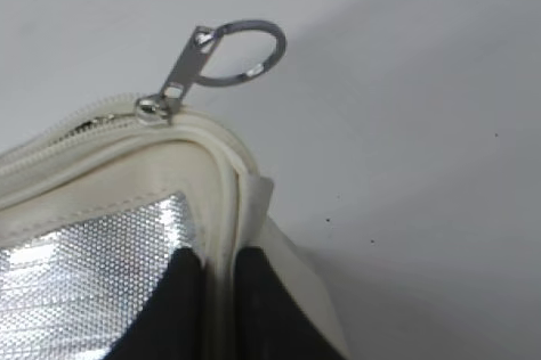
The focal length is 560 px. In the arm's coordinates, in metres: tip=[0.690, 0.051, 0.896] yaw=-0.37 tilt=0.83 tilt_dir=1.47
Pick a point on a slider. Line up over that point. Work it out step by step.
Slider: at (184, 70)
Where the gripper would land: (292, 340)
Offset right in the image ≈ -0.050 m
Offset up in the image ≈ 0.137 m
Image right, in the arm's axes = (cos(yaw), sin(yaw)) = (cos(-0.37), sin(-0.37)) = (0.932, -0.362)
Image up, in the arm's axes = (-sin(yaw), cos(yaw)) = (0.362, 0.932)
Move = offset right × image right + offset up × image up = -0.050 × (0.932, -0.362) + 0.137 × (0.362, 0.932) = (0.003, 0.146) m
New position = tip + move = (0.690, 0.051) + (0.003, 0.146) = (0.693, 0.197) m
Distance to move = √(0.003² + 0.146²) = 0.146 m
Already lined up (within 0.02 m)? 0.146 ≥ 0.02, so no
